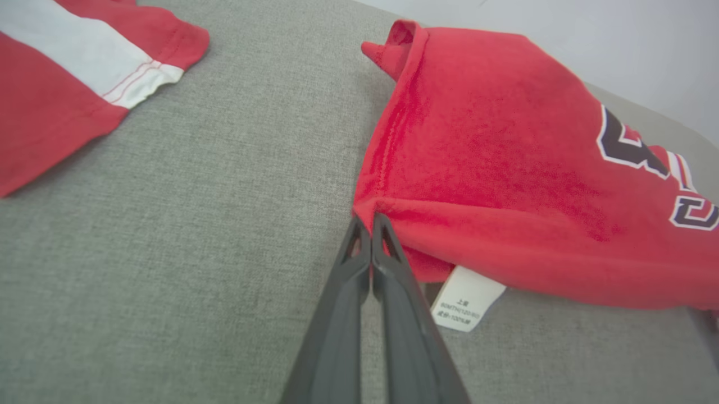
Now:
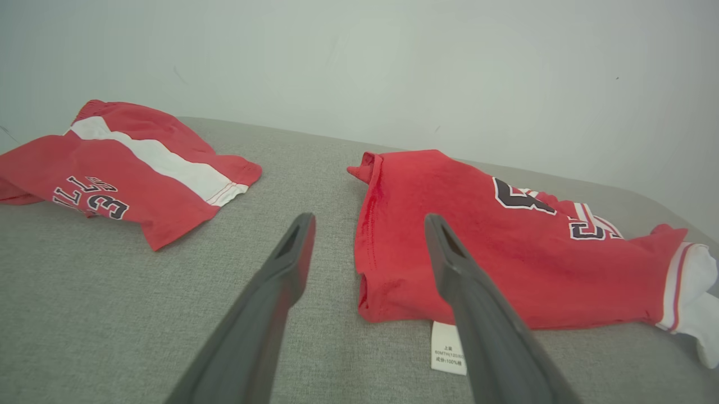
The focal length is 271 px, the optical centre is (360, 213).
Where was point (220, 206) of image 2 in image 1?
[128, 108]
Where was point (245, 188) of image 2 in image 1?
[176, 74]
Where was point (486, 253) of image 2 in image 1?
[555, 226]
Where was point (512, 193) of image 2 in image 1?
[623, 137]
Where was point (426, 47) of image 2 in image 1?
out of view
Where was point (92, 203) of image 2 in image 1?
out of view
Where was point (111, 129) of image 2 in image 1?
out of view
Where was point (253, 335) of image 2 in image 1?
on the gripper
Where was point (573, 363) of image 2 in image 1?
[631, 389]
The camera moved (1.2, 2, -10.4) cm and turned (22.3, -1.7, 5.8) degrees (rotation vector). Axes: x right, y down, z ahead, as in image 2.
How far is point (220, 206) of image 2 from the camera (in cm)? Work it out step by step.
Match in image 1: (128, 108)
Lens distortion: too large to triangulate
Depth by eye ~ 25.3 cm
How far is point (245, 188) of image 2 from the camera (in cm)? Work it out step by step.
Match in image 1: (176, 74)
Lens distortion: small
Corrected for the turn = (176, 74) rotated by (-22.3, 1.7, -5.8) degrees = (198, 207)
Parallax in x = 198 - 245 = -47 px
Pixels from centre = 198 - 360 = -162 px
Depth = (focal length * move right - pixels from centre * move ahead) / parallax = (271 * 1.2 - (-162) * (-10.4)) / (-47) = (325.2 - 1684.8) / (-47) = -1359.6 / (-47) = 28.9 cm
